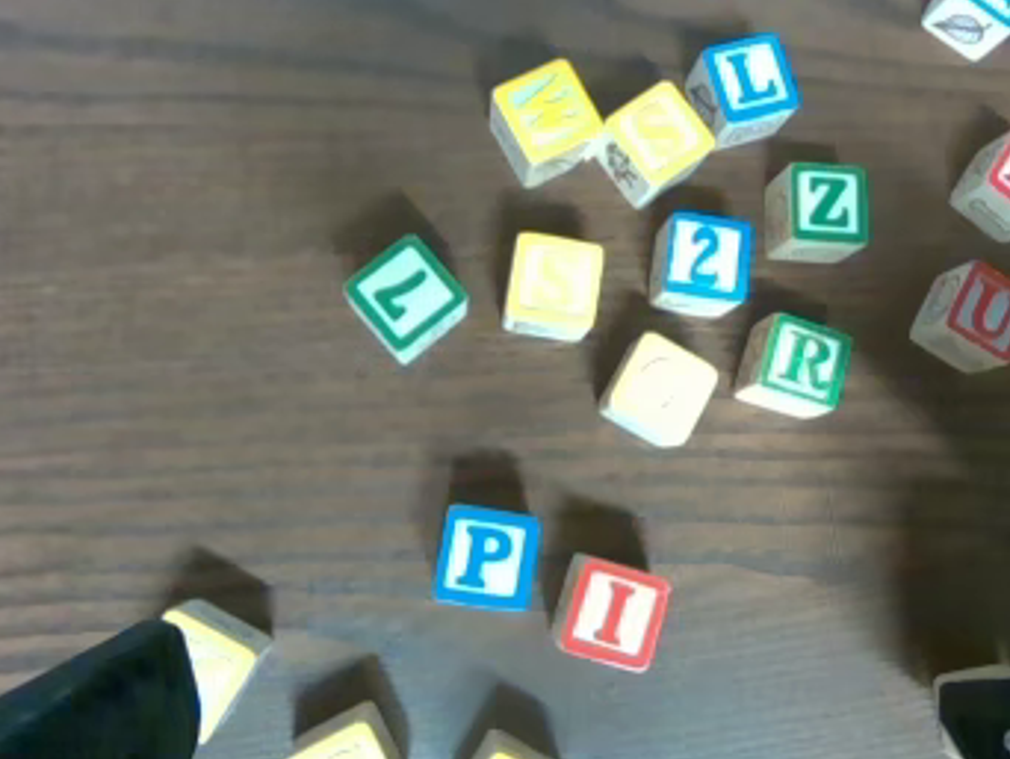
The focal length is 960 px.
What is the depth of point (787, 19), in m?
0.395
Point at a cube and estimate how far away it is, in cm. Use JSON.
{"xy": [819, 190], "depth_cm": 35.2}
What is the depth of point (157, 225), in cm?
33.5
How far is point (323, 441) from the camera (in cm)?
33.4
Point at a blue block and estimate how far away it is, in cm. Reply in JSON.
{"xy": [491, 536], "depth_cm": 31.1}
